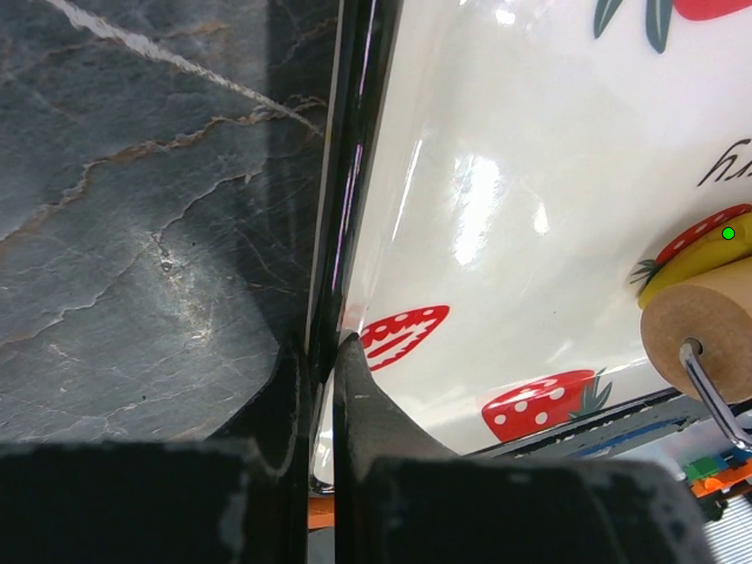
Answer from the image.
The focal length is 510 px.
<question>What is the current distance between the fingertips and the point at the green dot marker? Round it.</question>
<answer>15 centimeters</answer>
